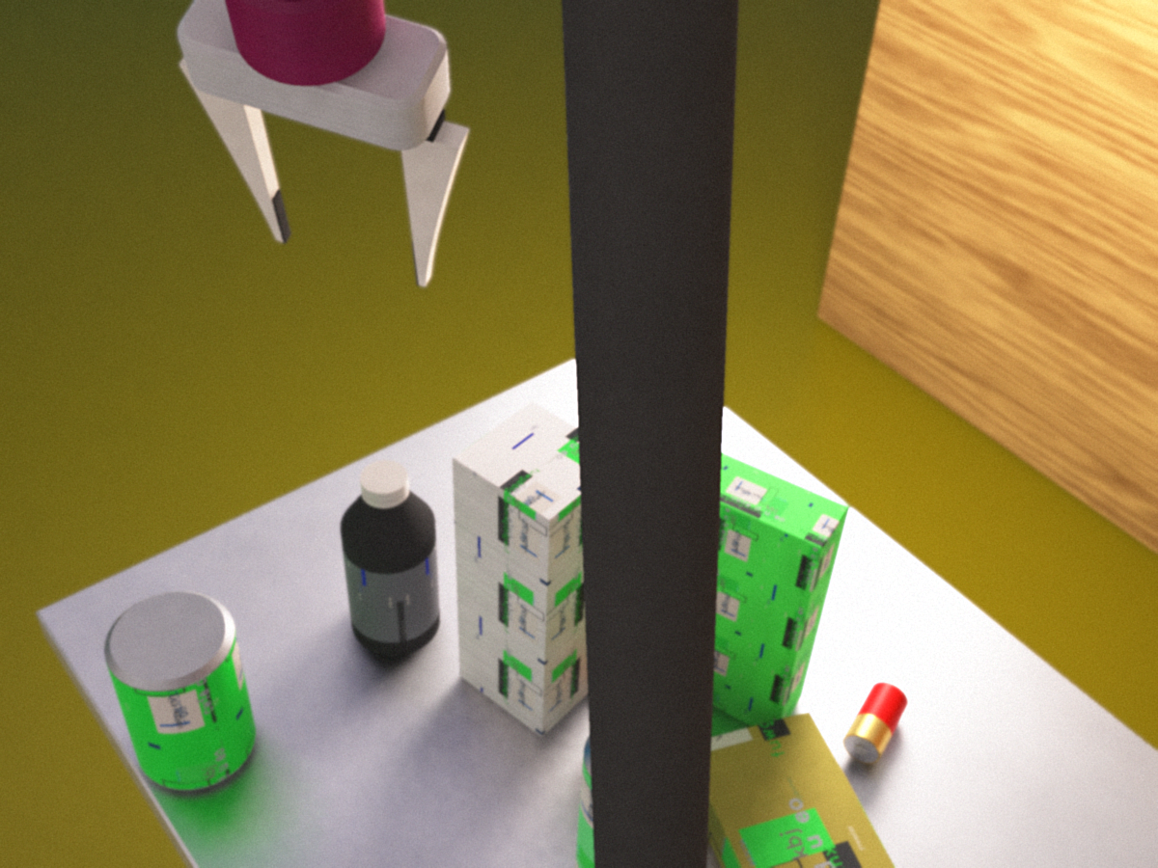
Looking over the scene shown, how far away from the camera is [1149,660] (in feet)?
6.238

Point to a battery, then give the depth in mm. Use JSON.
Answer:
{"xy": [875, 722], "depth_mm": 856}

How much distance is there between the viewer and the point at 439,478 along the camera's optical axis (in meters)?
1.040

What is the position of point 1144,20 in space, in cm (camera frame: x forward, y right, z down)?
(171.8, 72.8, -53.2)

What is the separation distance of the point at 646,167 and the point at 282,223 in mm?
365

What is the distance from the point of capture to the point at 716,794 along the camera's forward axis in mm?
804

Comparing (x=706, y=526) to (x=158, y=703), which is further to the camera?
(x=158, y=703)

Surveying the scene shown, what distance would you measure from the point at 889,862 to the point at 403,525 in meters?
0.355

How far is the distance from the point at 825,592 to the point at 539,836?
0.230m

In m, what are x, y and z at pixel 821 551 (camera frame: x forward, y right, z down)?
(0.751, 0.137, 0.066)

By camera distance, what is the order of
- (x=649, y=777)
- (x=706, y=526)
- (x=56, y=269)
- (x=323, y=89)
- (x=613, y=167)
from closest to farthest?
(x=613, y=167), (x=706, y=526), (x=649, y=777), (x=323, y=89), (x=56, y=269)

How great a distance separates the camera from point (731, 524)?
2.552 feet

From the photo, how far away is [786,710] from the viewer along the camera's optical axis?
2.843ft

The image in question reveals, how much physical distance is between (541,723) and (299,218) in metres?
1.951

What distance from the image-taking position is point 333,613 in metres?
0.937

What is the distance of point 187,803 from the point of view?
32.39 inches

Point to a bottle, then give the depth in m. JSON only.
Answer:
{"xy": [391, 563], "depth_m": 0.848}

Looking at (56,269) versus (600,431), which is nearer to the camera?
(600,431)

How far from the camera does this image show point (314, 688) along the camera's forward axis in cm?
89.0
